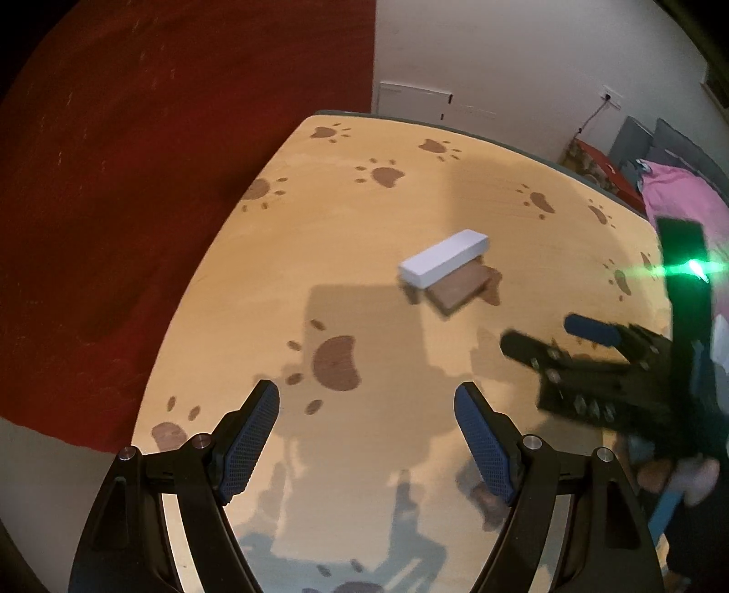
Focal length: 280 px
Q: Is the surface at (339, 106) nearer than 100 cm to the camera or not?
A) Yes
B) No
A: A
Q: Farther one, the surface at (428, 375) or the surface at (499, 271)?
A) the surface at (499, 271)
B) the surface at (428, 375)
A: A
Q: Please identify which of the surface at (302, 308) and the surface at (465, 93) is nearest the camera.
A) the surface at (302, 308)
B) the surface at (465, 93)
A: A
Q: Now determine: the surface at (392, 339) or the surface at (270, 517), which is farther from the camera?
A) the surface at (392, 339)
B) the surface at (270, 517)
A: A
